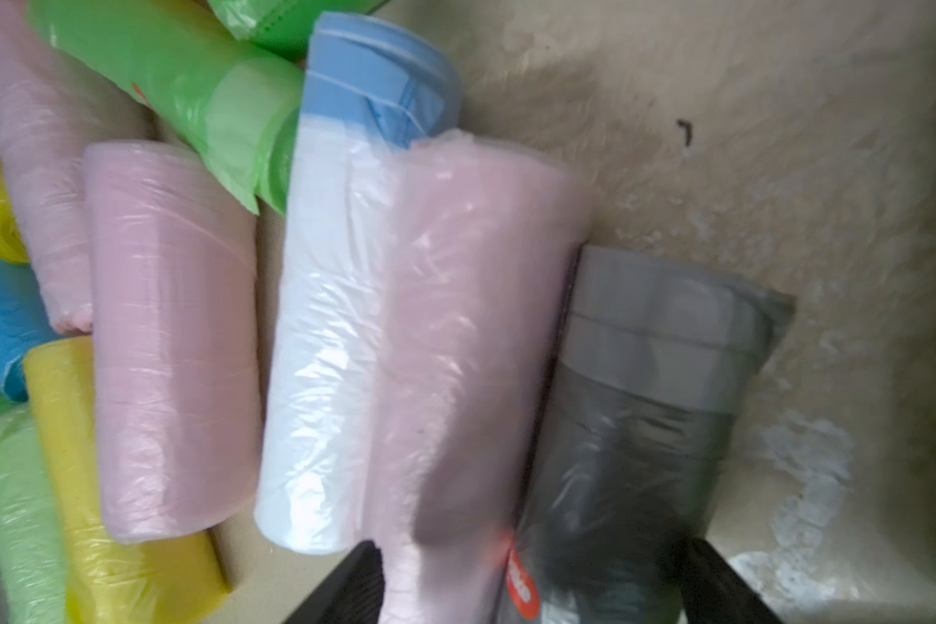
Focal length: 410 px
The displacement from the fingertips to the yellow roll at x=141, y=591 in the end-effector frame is 6.7 inches left, 3.2 inches down and 1.9 inches forward.
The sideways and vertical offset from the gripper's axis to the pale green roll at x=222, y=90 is 4.0 inches left and 3.8 inches up.
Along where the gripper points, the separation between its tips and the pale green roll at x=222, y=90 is 3.5 inches.
